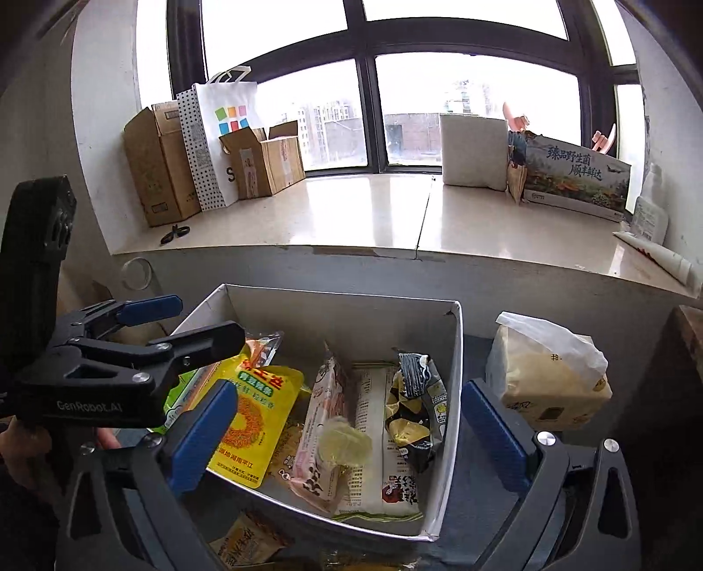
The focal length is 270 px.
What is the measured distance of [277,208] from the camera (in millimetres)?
558

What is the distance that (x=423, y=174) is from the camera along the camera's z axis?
0.705m

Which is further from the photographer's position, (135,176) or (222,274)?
(135,176)

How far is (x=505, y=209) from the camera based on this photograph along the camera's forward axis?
419 mm

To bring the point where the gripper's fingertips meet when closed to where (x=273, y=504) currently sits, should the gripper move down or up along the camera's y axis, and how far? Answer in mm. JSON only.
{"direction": "down", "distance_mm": 82}

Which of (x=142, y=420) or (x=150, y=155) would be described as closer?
(x=142, y=420)

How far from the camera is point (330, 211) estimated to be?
0.482 meters

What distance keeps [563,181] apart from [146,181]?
1.130 m

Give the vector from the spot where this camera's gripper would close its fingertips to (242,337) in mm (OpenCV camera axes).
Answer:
(-56, -19, 7)

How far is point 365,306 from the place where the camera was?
275mm

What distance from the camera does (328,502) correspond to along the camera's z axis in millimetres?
180

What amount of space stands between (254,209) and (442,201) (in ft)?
1.386

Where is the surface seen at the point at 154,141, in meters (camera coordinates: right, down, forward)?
(-0.544, -0.462, 0.519)

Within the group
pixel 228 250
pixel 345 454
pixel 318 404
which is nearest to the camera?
pixel 345 454

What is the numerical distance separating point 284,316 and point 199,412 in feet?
0.789

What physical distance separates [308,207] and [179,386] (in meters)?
0.417

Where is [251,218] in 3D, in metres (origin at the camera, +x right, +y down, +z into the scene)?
(-0.205, -0.185, 0.538)

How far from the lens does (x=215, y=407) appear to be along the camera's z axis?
88 millimetres

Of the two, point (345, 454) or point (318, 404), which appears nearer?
point (345, 454)

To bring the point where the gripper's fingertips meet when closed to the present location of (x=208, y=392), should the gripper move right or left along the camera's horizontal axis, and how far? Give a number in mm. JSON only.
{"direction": "left", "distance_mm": 56}

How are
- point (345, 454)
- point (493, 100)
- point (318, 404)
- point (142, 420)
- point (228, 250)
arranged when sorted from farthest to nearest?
1. point (493, 100)
2. point (228, 250)
3. point (318, 404)
4. point (345, 454)
5. point (142, 420)

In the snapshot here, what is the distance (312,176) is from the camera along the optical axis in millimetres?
844

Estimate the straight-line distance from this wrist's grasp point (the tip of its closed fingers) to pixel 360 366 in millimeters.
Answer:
184

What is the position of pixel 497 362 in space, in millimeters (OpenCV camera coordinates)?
(162, 62, 254)

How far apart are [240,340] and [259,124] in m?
0.921

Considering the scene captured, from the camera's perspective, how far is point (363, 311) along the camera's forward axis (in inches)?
10.98

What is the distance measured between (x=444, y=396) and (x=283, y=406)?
0.144 meters
